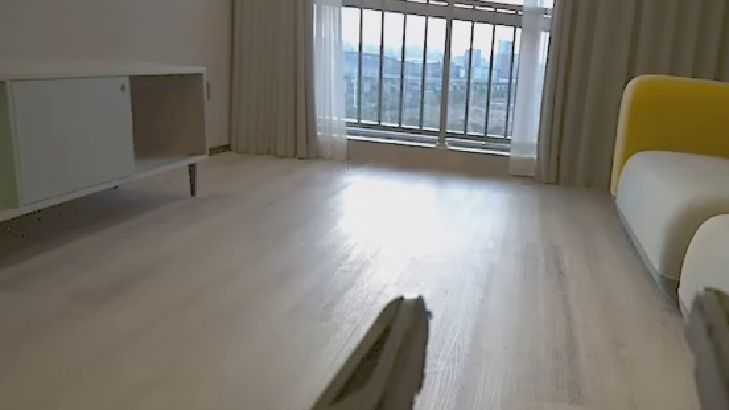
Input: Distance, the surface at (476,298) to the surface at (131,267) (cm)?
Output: 93.6 centimetres.
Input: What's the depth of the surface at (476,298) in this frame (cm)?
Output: 179.7 centimetres.
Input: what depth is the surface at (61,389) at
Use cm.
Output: 136.8 centimetres.
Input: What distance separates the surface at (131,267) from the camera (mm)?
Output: 2013 millimetres.
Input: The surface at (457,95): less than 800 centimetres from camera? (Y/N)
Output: Y.
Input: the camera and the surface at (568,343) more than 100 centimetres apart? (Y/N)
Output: Y.
